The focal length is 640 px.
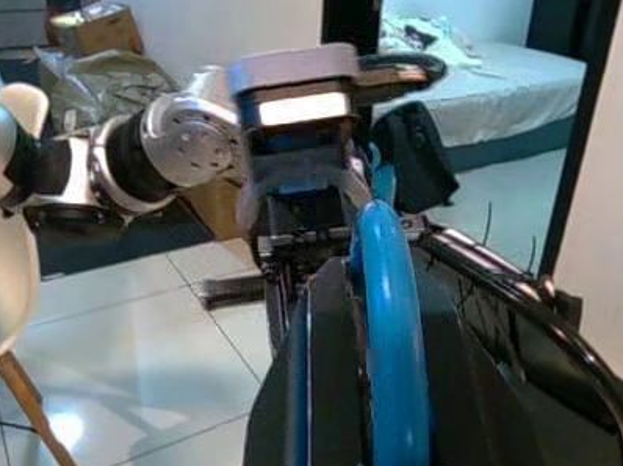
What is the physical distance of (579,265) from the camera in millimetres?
1075

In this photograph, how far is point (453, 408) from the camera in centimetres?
7.3

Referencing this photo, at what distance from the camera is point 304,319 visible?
83 mm

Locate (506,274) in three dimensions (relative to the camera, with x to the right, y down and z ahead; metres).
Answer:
(0.232, 0.049, 0.743)

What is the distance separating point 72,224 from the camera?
440 millimetres

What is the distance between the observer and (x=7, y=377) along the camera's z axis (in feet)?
3.503

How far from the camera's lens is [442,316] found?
84 millimetres

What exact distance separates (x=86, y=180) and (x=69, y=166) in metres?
0.015

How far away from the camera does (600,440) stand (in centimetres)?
79.4

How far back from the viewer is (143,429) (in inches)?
54.57

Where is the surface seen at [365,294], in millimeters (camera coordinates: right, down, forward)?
(7, 8, 78)

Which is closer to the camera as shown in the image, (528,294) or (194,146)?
(194,146)

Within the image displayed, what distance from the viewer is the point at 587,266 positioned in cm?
106.4

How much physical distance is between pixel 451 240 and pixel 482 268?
0.072 m

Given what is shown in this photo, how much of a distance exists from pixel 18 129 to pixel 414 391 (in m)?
0.416

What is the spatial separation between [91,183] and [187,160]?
0.079 m

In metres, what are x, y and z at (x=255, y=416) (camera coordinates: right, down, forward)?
(-0.007, 0.022, 0.076)

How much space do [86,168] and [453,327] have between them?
1.283ft
